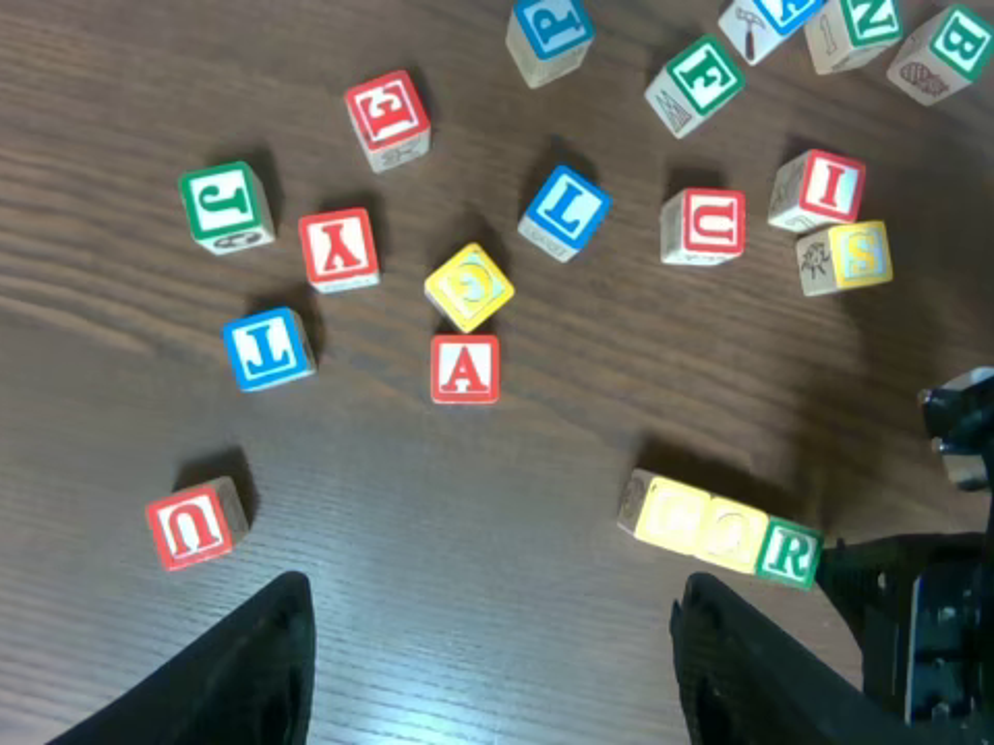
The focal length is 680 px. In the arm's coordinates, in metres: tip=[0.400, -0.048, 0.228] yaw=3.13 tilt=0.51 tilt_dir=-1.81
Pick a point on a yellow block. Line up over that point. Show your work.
Yellow block: at (469, 288)
Spot straight below the gripper: (425, 461)
Offset right in the image: about 0.017 m
Offset up in the image: about 0.080 m
Image right, in the arm's axes = (cos(yaw), sin(yaw)) = (cos(3.13), sin(3.13)) = (-1.000, 0.012)
Image up, in the arm's axes = (-sin(yaw), cos(yaw)) = (-0.012, -1.000)
Move = offset right * image right + offset up * image up = 0.017 * (-1.000, 0.012) + 0.080 * (-0.012, -1.000) = (-0.018, -0.080) m
New position = tip + move = (0.400, -0.048) + (-0.018, -0.080) = (0.382, -0.128) m
Length of the move = sqrt((-0.018)^2 + (-0.080)^2) = 0.082 m
Lined up to begin with (within 0.02 m)? 0.082 >= 0.02, so no
